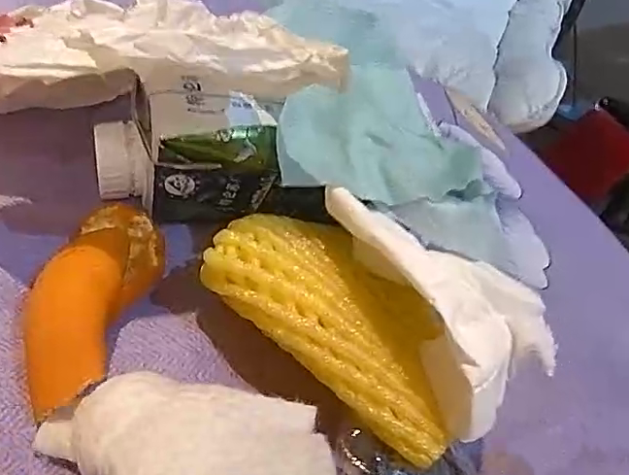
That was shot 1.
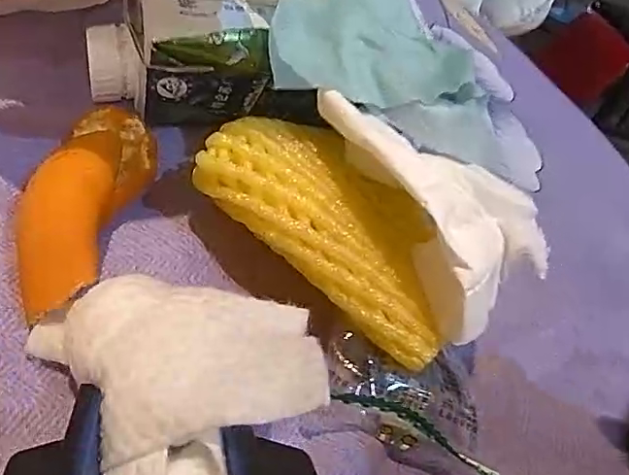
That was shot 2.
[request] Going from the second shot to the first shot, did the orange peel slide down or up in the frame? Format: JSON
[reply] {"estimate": "down"}
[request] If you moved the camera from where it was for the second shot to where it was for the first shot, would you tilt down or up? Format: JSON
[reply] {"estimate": "up"}
